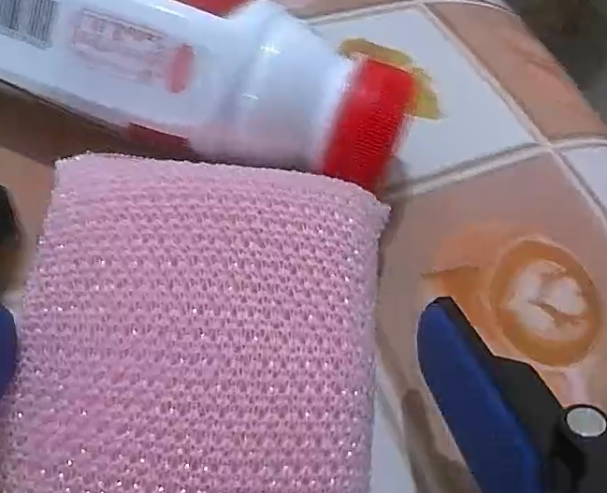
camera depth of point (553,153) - 203 mm.
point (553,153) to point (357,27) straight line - 100 mm.
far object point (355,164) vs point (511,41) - Point (511,41).
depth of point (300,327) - 120 mm.
